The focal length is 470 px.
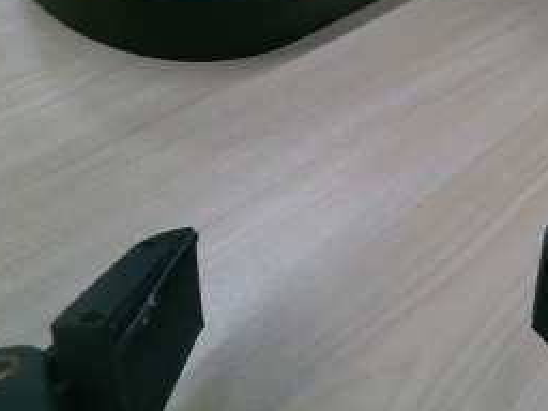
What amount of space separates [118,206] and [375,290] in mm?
88

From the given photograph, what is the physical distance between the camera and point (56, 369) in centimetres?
6.6

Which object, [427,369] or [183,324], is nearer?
[183,324]

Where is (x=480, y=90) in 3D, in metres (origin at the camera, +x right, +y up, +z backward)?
(0.093, 0.051, -0.202)

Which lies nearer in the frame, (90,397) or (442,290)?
(90,397)

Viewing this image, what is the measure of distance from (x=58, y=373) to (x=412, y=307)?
0.362 feet

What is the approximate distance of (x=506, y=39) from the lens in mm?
221

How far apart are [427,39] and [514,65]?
0.044 metres

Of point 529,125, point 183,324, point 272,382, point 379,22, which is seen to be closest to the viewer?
point 183,324

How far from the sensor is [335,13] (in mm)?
207

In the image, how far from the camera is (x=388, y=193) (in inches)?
6.64

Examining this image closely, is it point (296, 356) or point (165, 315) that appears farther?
point (296, 356)

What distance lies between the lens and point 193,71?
188 millimetres

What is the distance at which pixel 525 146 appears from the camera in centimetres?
18.8

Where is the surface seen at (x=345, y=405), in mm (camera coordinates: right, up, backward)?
(21, -58, -130)

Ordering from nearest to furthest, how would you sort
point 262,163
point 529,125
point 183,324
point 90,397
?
point 90,397, point 183,324, point 262,163, point 529,125

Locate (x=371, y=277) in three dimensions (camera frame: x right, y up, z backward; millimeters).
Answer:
(33, -24, -151)

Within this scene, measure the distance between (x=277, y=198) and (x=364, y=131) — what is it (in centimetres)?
4.8

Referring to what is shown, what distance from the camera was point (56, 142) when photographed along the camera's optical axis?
16.6 cm

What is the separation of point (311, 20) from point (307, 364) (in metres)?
0.140

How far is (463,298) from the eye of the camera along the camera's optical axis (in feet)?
0.492

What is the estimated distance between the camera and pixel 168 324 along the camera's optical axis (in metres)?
0.082

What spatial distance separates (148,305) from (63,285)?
79mm
